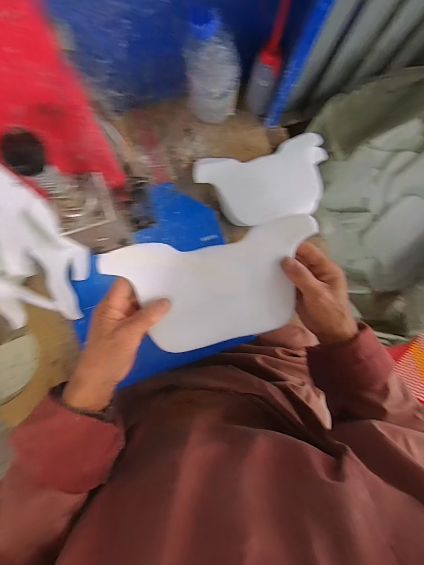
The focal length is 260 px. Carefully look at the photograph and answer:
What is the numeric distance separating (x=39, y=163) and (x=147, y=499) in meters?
0.30

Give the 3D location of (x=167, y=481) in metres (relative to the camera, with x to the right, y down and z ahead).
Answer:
(-0.046, 0.206, 0.273)

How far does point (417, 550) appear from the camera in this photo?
196mm

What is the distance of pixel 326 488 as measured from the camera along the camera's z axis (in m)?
0.23

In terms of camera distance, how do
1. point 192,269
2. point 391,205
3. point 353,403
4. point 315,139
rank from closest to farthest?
point 192,269 → point 353,403 → point 315,139 → point 391,205

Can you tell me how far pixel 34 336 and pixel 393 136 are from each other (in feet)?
3.35

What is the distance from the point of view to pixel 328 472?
24.9 centimetres

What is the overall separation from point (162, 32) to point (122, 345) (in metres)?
0.46

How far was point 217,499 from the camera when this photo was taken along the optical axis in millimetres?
242

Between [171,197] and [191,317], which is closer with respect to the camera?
[191,317]

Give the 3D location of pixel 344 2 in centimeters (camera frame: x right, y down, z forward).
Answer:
(24.7, -52.4, 49.5)

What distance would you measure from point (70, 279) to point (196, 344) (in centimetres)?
26.0

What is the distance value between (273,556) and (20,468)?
0.24 m

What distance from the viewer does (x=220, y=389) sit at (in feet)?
1.50

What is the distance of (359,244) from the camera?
857 mm

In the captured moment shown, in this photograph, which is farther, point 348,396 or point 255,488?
point 348,396

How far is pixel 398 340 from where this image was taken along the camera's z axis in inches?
27.48

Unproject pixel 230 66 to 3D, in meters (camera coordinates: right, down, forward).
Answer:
(0.029, -0.337, 0.414)

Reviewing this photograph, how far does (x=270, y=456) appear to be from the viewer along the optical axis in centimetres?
28.2

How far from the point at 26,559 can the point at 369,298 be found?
876mm

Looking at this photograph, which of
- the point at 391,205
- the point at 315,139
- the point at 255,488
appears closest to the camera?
the point at 255,488

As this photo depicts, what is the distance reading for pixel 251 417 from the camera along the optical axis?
15.66 inches

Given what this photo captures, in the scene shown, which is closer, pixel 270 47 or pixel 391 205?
pixel 270 47
